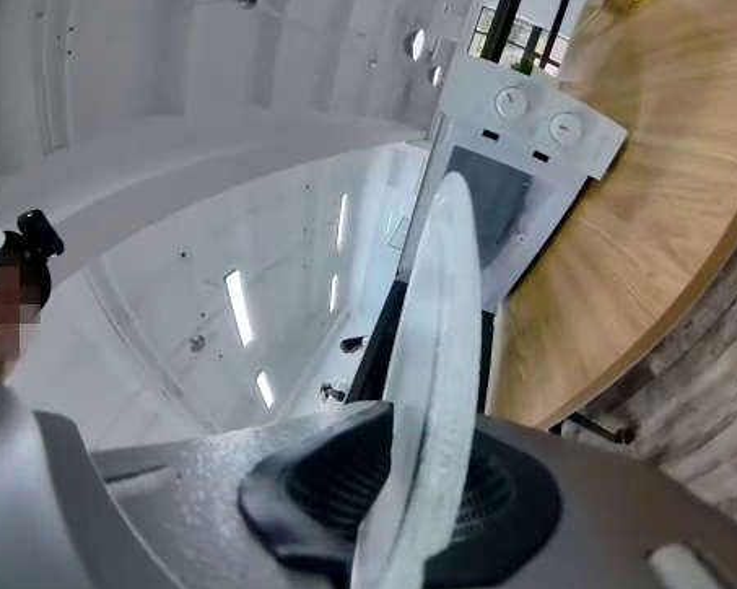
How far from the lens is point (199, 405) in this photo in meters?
3.535

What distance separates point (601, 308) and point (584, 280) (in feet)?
0.190

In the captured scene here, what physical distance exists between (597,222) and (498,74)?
0.234 metres

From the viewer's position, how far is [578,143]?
210mm

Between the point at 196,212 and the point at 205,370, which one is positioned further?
the point at 205,370

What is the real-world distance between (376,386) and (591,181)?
490 mm

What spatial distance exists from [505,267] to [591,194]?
8.20 inches

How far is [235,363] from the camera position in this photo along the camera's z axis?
427.1 centimetres

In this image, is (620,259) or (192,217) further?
(192,217)

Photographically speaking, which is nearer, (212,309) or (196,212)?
(196,212)

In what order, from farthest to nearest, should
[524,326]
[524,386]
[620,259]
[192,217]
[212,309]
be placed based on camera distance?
[212,309]
[192,217]
[524,326]
[524,386]
[620,259]

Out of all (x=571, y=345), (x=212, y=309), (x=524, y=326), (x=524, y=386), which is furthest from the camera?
(x=212, y=309)

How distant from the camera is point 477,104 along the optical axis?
0.781 feet

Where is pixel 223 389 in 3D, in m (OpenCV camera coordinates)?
(-2.632, 1.711, 4.086)

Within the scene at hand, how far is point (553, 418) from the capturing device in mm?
234

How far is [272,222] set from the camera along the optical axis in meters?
4.010

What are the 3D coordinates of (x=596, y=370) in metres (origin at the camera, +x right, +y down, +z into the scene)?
(0.229, 0.083, 0.183)

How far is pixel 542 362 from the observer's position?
28.9 cm

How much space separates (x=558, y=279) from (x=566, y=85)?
0.589 meters

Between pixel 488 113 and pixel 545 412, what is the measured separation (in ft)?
1.274

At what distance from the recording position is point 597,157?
0.207m

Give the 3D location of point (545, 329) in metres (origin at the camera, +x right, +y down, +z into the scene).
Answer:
(0.263, 0.056, 0.309)

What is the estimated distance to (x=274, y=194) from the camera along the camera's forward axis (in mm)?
3781
